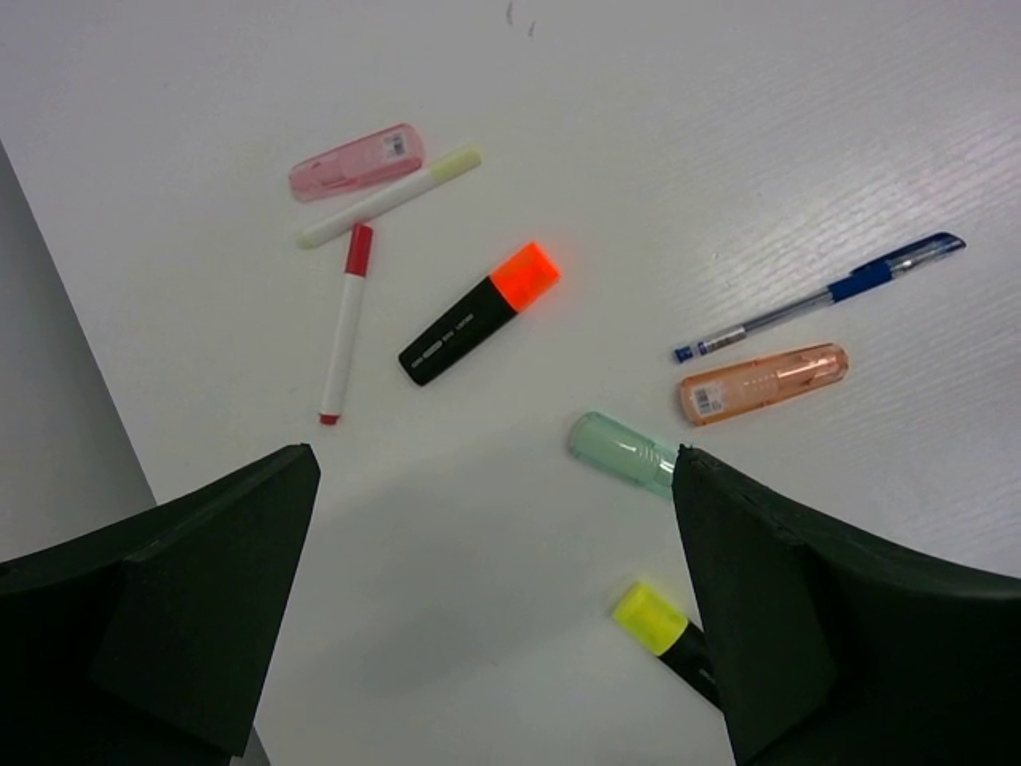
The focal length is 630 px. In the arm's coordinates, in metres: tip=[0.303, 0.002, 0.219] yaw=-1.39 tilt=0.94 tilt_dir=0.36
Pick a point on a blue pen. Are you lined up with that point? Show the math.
Blue pen: pixel (895, 264)
Going straight down, the gripper lands at: (593, 431)
Offset right in the picture ~ 0.154 m
Offset up in the picture ~ 0.083 m
Picture right, in the arm's axes = (cos(yaw), sin(yaw)) = (cos(-1.39), sin(-1.39)) = (0.180, -0.984)
Picture up, in the arm's axes = (-sin(yaw), cos(yaw)) = (0.984, 0.180)
Move = offset right * picture right + offset up * picture up = 0.154 * (0.180, -0.984) + 0.083 * (0.984, 0.180) = (0.109, -0.137) m
Goal = tip + move = (0.303, 0.002) + (0.109, -0.137) = (0.412, -0.135) m
Distance to move = sqrt(0.109**2 + (-0.137)**2) = 0.175 m
Lined up (within 0.02 m)? 0.175 >= 0.02, so no
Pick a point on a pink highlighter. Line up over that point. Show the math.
Pink highlighter: pixel (391, 152)
Going straight down, the gripper lands at: (593, 431)
Offset right in the picture ~ -0.112 m
Offset up in the picture ~ 0.162 m
Picture right, in the arm's axes = (cos(yaw), sin(yaw)) = (cos(-1.39), sin(-1.39)) = (0.180, -0.984)
Picture up, in the arm's axes = (-sin(yaw), cos(yaw)) = (0.984, 0.180)
Move = offset right * picture right + offset up * picture up = -0.112 * (0.180, -0.984) + 0.162 * (0.984, 0.180) = (0.139, 0.139) m
Goal = tip + move = (0.303, 0.002) + (0.139, 0.139) = (0.442, 0.141) m
Distance to move = sqrt(0.139**2 + 0.139**2) = 0.197 m
Lined up already (within 0.02 m)? 0.197 >= 0.02, so no
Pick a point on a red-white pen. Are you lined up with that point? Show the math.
Red-white pen: pixel (359, 248)
Going straight down, the gripper lands at: (593, 431)
Offset right in the picture ~ -0.136 m
Offset up in the picture ~ 0.109 m
Picture right, in the arm's axes = (cos(yaw), sin(yaw)) = (cos(-1.39), sin(-1.39)) = (0.180, -0.984)
Picture up, in the arm's axes = (-sin(yaw), cos(yaw)) = (0.984, 0.180)
Move = offset right * picture right + offset up * picture up = -0.136 * (0.180, -0.984) + 0.109 * (0.984, 0.180) = (0.083, 0.153) m
Goal = tip + move = (0.303, 0.002) + (0.083, 0.153) = (0.386, 0.155) m
Distance to move = sqrt(0.083**2 + 0.153**2) = 0.174 m
Lined up (within 0.02 m)? 0.174 >= 0.02, so no
